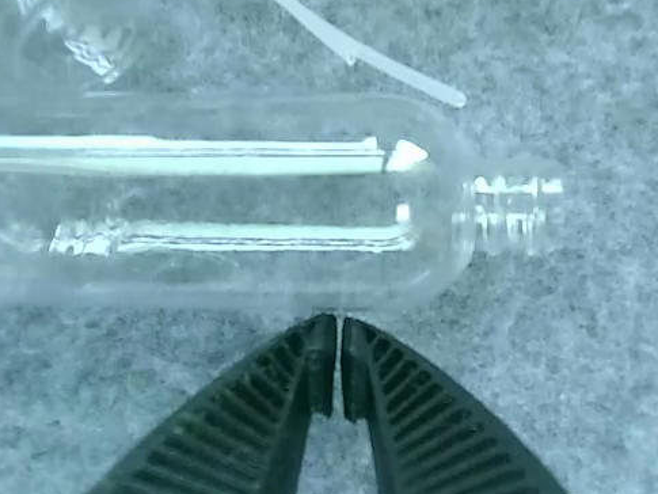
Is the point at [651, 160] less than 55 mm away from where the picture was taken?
No

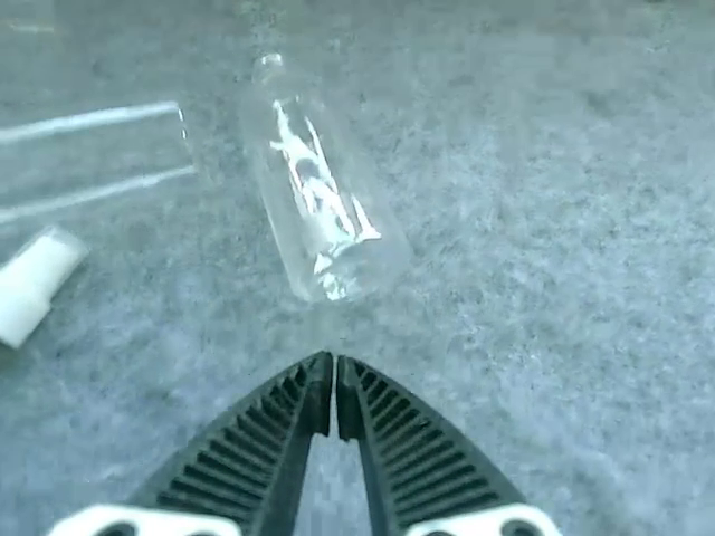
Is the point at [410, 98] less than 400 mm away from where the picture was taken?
Yes

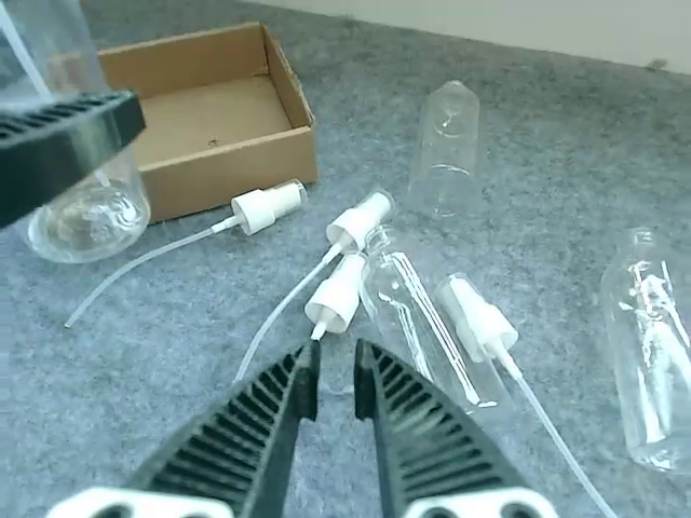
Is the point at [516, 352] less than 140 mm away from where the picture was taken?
No

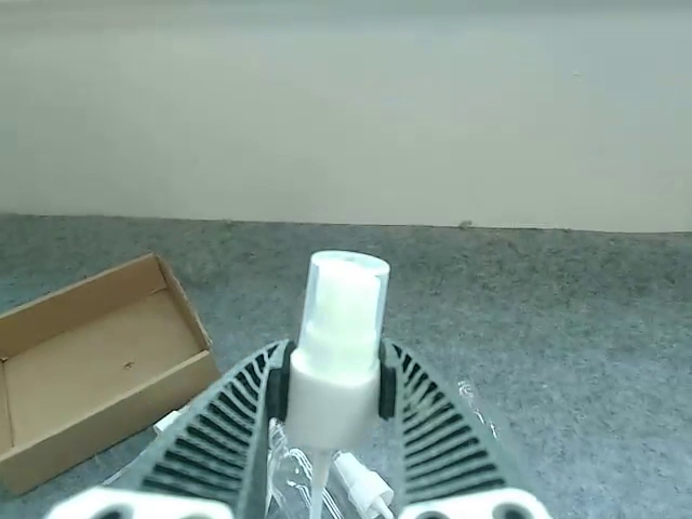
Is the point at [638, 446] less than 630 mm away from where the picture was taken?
Yes

